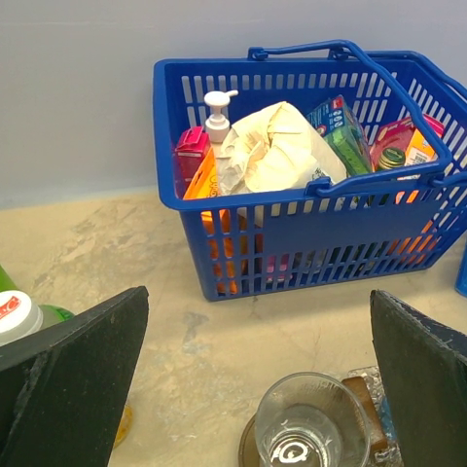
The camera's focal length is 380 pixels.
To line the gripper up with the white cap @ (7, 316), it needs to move 0.15 meters to the left.
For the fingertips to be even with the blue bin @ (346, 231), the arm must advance 0.20 meters.
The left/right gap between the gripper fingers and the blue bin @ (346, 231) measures 0.08 meters to the right.
